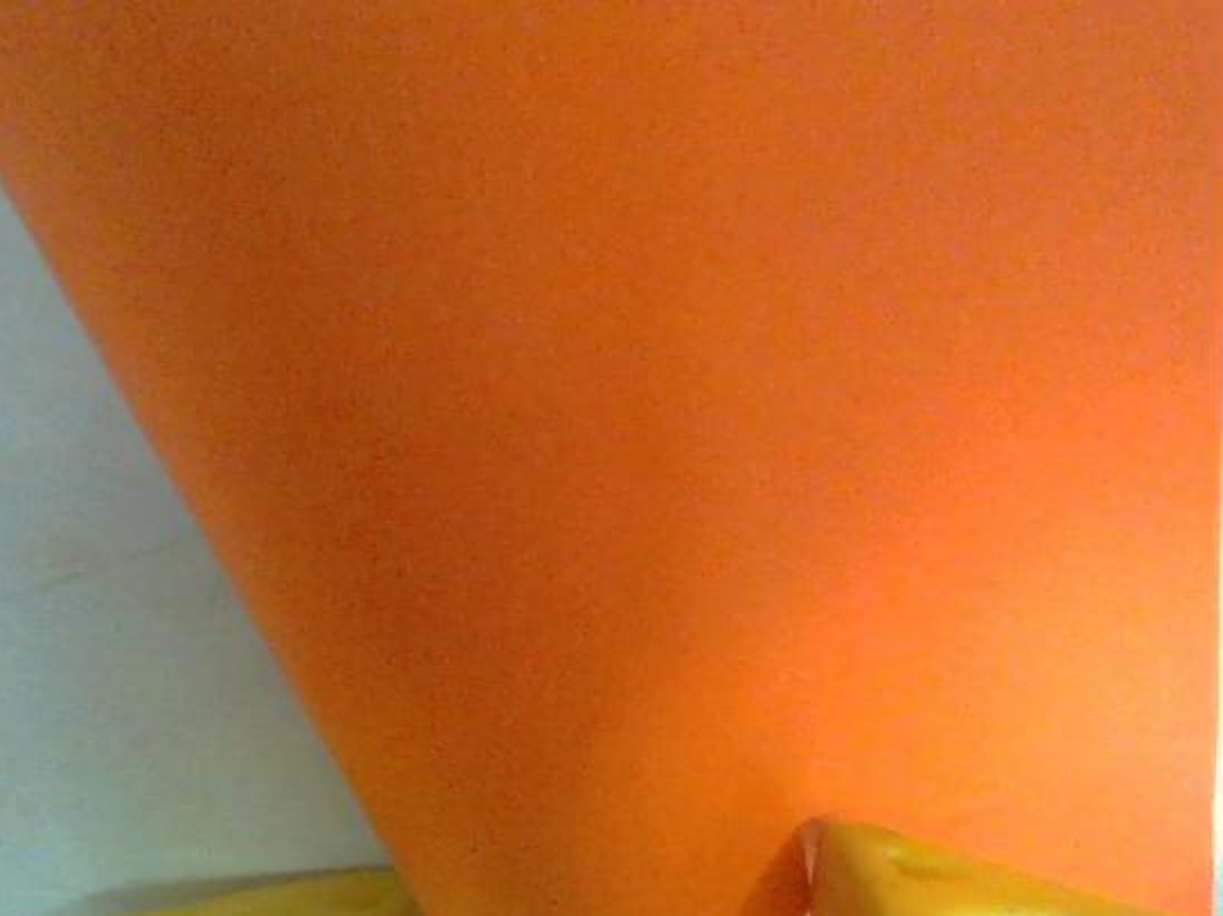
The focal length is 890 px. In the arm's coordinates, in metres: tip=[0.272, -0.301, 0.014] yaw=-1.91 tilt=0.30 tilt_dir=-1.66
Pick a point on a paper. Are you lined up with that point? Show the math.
Paper: at (617, 407)
Going straight down, the gripper lands at: (609, 870)
Offset right in the picture ≈ -0.001 m
Offset up in the picture ≈ 0.051 m
Picture right, in the arm's axes = (cos(yaw), sin(yaw)) = (cos(-1.91), sin(-1.91)) = (-0.333, -0.943)
Picture up, in the arm's axes = (-sin(yaw), cos(yaw)) = (0.943, -0.333)
Move = offset right × picture right + offset up × picture up = -0.001 × (-0.333, -0.943) + 0.051 × (0.943, -0.333) = (0.048, -0.016) m
Target = tip + move = (0.272, -0.301) + (0.048, -0.016) = (0.320, -0.317) m
Distance to move = √(0.048² + (-0.016)²) = 0.051 m
Lined up (within 0.02 m)? 0.051 ≥ 0.02, so no
